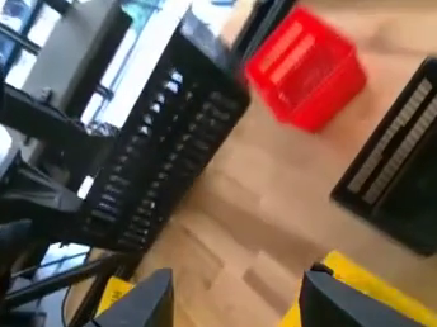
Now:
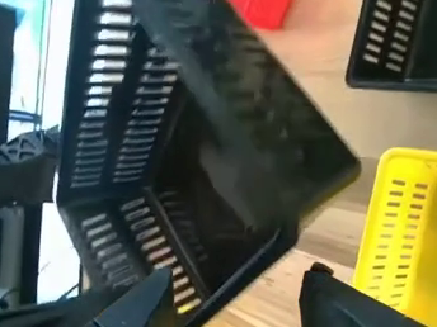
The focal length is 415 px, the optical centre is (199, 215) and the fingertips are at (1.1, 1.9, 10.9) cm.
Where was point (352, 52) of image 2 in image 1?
[341, 179]
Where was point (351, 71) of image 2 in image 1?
[334, 190]
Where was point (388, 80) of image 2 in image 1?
[357, 208]
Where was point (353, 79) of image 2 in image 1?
[333, 196]
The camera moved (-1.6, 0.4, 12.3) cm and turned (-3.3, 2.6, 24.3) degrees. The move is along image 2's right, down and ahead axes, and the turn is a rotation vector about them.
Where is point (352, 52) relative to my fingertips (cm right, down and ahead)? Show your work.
Same point in image 1: (341, 179)
Lens distortion: small
Without the rotation = (341, 179) rotated by (3.3, -2.6, -24.3) degrees = (290, 105)
Shift in x = 290 − 352 = -62 px
Pixels from centre = 290 − 199 = 91 px
Depth = (focal length × move right − pixels from centre × move ahead) ÷ shift = (415 × (-1.6) − 91 × 12.3) ÷ (-62) = (-664 − 1119.3) ÷ (-62) = -1783.3 ÷ (-62) = 28.8 cm
Right of the camera ≈ 10.7 cm
Down from the camera ≈ -11.4 cm
From the fingertips = (right, down, depth) − fingertips = (10.7, -11.4, 28.8) − (1.1, 1.9, 10.9) = (9.6, -13.3, 17.9) cm
Between the fingers? no
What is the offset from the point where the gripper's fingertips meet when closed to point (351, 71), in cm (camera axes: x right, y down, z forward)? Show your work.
Same point in image 1: (334, 190)
Lens distortion: small
Without the rotation = (334, 190) rotated by (3.3, -2.6, -24.3) degrees = (288, 118)
Shift in x = 288 − 351 = -63 px
Pixels from centre = 288 − 199 = 89 px
Depth = (focal length × move right − pixels from centre × move ahead) ÷ shift = (415 × (-1.6) − 89 × 12.3) ÷ (-63) = (-664 − 1094.7) ÷ (-63) = -1758.7 ÷ (-63) = 27.9 cm
Right of the camera = (x − centre x) × depth ÷ focal length = (351 − 199) × 27.9 ÷ 415 = 10.2 cm
Down from the camera = (y − centre y) × depth ÷ focal length = (71 − 215) × 27.9 ÷ 415 = -9.7 cm
From the fingertips = (right, down, depth) − fingertips = (10.2, -9.7, 27.9) − (1.1, 1.9, 10.9) = (9.1, -11.6, 17.0) cm
Between the fingers? no
